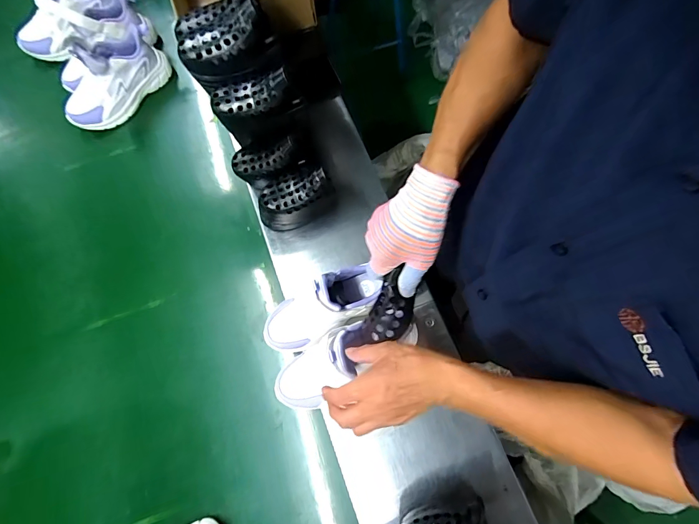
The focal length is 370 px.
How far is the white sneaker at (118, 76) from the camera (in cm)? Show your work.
Opposite edges: (71, 59), (168, 59)
Real size across the view ≈ 20.2 cm
Apparent size = 168 - 71 = 97 px
Depth = focal length × real size / apparent size = 370 × 20.2 / 97 = 77.1 cm
